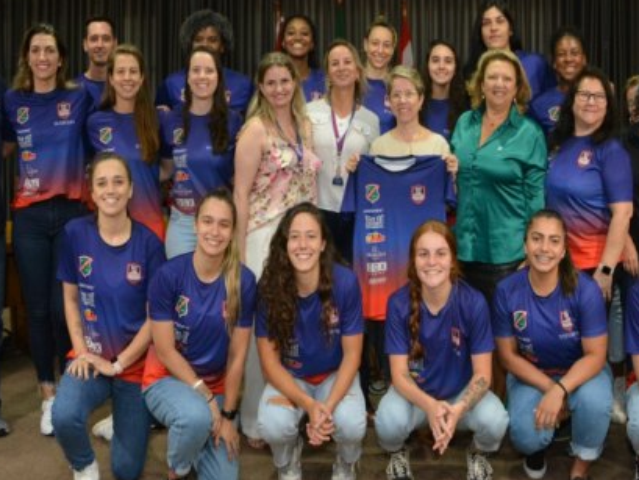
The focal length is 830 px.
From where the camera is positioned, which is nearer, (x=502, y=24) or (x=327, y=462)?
(x=327, y=462)

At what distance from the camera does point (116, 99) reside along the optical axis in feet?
12.8

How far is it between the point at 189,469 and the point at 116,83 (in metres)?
1.73

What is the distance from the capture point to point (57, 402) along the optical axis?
10.5 feet

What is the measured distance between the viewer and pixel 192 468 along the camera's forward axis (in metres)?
3.43

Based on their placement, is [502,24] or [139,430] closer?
[139,430]

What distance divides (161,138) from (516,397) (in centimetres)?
199

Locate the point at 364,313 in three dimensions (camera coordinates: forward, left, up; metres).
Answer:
(3.73, -0.20, -0.33)

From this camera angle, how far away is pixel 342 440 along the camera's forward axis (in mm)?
3248

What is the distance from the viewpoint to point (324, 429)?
3177 mm

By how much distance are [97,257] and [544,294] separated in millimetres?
1773

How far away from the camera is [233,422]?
331 centimetres

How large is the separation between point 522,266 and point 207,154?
4.88ft

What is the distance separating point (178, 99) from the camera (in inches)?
169

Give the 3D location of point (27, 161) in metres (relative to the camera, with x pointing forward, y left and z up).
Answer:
(3.89, 1.33, 0.36)

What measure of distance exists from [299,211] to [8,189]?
20.3 feet

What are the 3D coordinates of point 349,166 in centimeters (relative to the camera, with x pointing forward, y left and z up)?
(370, -13, 33)

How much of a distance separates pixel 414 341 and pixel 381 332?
0.61m

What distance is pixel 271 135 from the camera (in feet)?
12.1

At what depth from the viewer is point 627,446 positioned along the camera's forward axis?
3642 mm
